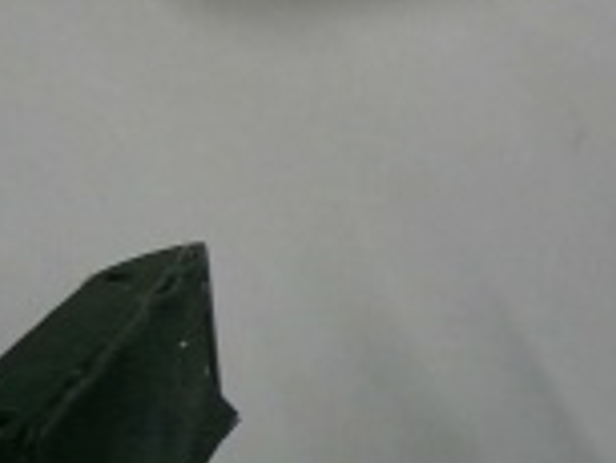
1. what depth is the spot at pixel [408, 114] at
(Unit: cm) Tell me briefly.
The spot at pixel [408, 114] sits 16.5 cm from the camera.
2. what depth is the spot at pixel [110, 66] at
(Unit: cm) Tell me briefly.
The spot at pixel [110, 66] sits 16.3 cm from the camera.
3. what depth is the spot at pixel [159, 320] at
(Unit: cm) Tell me briefly.
The spot at pixel [159, 320] sits 8.3 cm from the camera.
4. what depth is the spot at pixel [98, 46] at
(Unit: cm) Tell me briefly.
The spot at pixel [98, 46] sits 16.5 cm from the camera.
5. what depth is the spot at pixel [352, 416] at
(Unit: cm) Tell me briefly.
The spot at pixel [352, 416] sits 14.0 cm from the camera.
